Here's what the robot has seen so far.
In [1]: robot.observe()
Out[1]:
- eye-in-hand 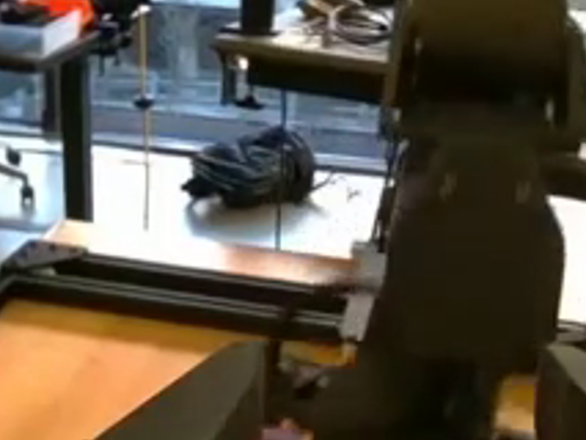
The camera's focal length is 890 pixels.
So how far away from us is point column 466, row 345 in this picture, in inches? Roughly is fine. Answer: about 13 inches
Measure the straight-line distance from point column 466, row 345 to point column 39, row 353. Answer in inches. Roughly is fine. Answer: about 19 inches
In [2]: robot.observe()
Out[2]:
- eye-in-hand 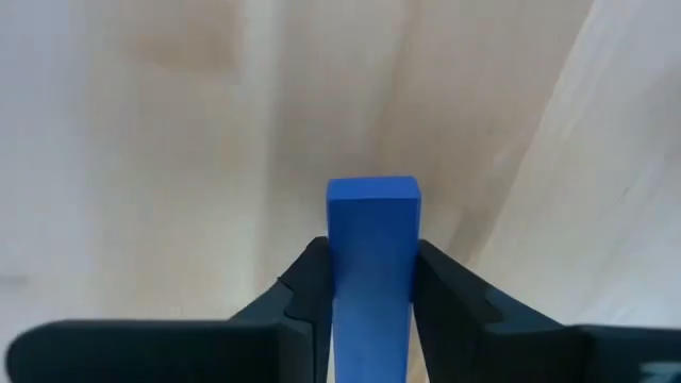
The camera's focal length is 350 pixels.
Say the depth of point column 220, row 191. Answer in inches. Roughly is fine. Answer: about 6 inches
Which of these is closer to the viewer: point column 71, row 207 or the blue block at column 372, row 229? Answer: the blue block at column 372, row 229
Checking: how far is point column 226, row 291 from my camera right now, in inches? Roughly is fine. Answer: about 6 inches
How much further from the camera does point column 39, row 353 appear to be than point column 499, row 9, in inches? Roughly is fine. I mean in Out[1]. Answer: about 14 inches
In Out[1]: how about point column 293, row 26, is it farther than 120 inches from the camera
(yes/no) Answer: no
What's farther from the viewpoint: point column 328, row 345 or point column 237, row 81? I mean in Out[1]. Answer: point column 237, row 81
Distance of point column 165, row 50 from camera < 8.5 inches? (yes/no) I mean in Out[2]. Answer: yes
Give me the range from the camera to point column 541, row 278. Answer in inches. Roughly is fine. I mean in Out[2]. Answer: about 6 inches
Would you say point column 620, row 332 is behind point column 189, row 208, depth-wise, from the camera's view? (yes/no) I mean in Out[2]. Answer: no
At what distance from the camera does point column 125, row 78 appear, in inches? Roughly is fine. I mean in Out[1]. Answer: about 141 inches
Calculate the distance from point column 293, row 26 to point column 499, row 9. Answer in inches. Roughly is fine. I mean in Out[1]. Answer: about 37 inches
